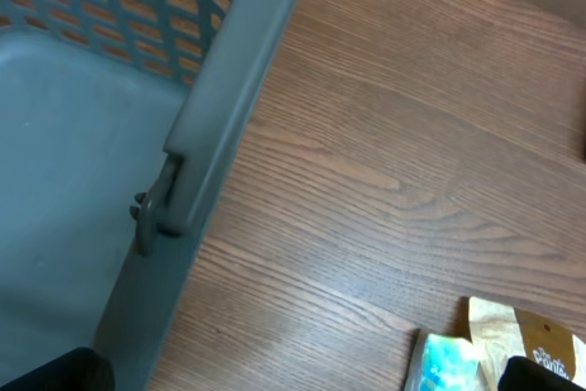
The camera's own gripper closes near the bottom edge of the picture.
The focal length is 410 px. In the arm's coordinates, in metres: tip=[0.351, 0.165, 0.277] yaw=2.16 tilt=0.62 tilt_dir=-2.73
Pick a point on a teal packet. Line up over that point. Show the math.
Teal packet: at (442, 385)
Going straight down, the gripper lands at: (260, 315)
Offset right in the picture ~ 0.154 m
Offset up in the picture ~ -0.057 m
Picture right, in the arm's axes = (cos(yaw), sin(yaw)) = (cos(2.16), sin(2.16)) = (-0.556, 0.831)
Picture up, in the arm's axes = (-sin(yaw), cos(yaw)) = (-0.831, -0.556)
Move = offset right * picture right + offset up * picture up = 0.154 * (-0.556, 0.831) + (-0.057) * (-0.831, -0.556) = (-0.038, 0.160) m
New position = tip + move = (0.351, 0.165) + (-0.038, 0.160) = (0.313, 0.325) m
Distance to move = sqrt((-0.038)**2 + 0.160**2) = 0.164 m
Lined up before moving (within 0.02 m)? 0.164 >= 0.02, so no
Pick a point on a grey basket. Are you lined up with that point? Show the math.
Grey basket: at (51, 87)
Going straight down, the gripper lands at: (260, 315)
Offset right in the picture ~ -0.185 m
Offset up in the picture ~ 0.191 m
Picture right, in the arm's axes = (cos(yaw), sin(yaw)) = (cos(2.16), sin(2.16)) = (-0.556, 0.831)
Picture up, in the arm's axes = (-sin(yaw), cos(yaw)) = (-0.831, -0.556)
Move = offset right * picture right + offset up * picture up = -0.185 * (-0.556, 0.831) + 0.191 * (-0.831, -0.556) = (-0.056, -0.260) m
New position = tip + move = (0.351, 0.165) + (-0.056, -0.260) = (0.295, -0.095) m
Distance to move = sqrt((-0.056)**2 + (-0.260)**2) = 0.266 m
Lined up (within 0.02 m)? 0.266 >= 0.02, so no
